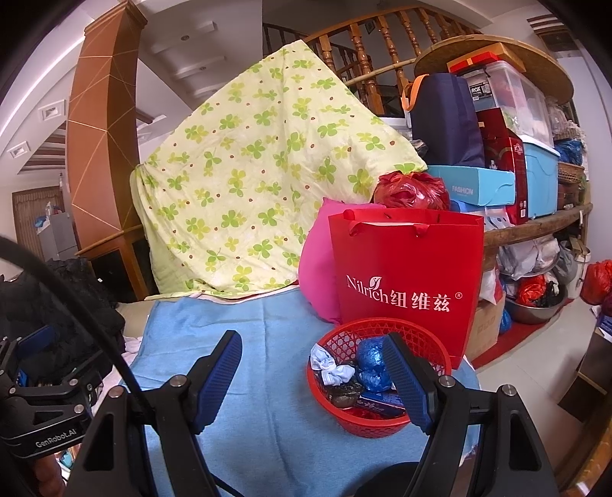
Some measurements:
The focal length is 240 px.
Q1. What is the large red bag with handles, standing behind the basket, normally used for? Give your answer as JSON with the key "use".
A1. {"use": "carrying shopping or gifts"}

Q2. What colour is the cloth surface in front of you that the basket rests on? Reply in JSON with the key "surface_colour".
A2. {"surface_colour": "blue"}

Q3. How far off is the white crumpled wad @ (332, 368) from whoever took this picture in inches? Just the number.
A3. 13.9

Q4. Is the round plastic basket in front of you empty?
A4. No, the basket has several items in it.

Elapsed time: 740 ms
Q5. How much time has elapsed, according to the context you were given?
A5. The elapsed time is 740 ms.

